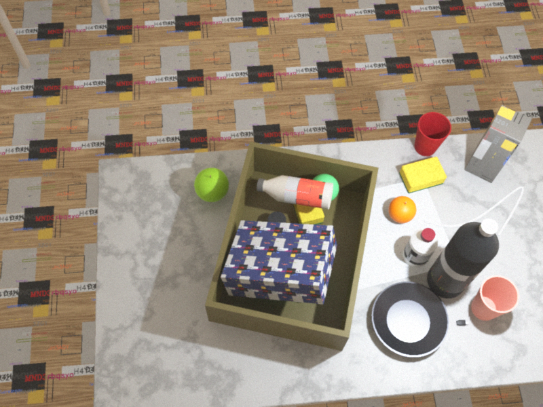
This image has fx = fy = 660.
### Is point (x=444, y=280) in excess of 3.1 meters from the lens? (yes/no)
No.

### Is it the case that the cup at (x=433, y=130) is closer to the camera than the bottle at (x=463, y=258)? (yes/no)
No.

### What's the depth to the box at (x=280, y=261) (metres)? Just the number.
1.35

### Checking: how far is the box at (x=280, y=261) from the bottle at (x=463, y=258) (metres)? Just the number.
0.36

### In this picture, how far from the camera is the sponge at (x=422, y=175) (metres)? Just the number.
1.59

